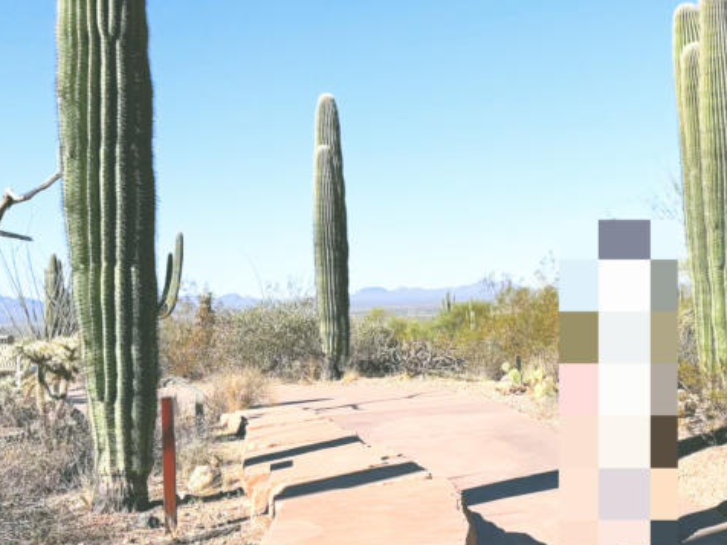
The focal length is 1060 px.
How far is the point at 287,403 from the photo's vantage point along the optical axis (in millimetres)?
14984

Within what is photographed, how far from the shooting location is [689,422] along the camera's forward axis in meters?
10.0

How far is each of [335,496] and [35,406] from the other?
17.8 ft

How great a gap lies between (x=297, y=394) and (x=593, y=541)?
35.7 feet

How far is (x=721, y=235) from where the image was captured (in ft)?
30.7

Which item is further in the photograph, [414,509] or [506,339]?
[506,339]

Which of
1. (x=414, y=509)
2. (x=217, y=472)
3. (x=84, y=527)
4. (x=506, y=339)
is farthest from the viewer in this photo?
(x=506, y=339)

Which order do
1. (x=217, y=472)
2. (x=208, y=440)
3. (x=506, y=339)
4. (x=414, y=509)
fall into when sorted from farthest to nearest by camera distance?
(x=506, y=339) > (x=208, y=440) > (x=217, y=472) > (x=414, y=509)

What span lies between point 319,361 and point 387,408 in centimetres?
611

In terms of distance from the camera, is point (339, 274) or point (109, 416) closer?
point (109, 416)

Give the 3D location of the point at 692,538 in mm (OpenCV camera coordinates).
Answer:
(2091, 1692, 6644)

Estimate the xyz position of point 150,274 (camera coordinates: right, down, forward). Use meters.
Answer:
(-1.38, 0.00, 7.21)

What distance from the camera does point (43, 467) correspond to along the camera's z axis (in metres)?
7.91

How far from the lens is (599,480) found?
5931 mm

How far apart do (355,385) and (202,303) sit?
25.4 feet

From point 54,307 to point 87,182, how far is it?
18.9ft

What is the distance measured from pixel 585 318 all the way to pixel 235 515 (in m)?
2.80

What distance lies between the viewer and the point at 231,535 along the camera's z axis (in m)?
6.44

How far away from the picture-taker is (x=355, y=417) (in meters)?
13.2

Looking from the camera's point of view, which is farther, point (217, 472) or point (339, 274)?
point (339, 274)

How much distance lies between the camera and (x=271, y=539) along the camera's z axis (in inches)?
161

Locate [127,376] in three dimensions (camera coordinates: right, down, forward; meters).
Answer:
(-1.48, 0.65, 7.05)

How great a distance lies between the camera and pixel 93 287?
23.0 feet
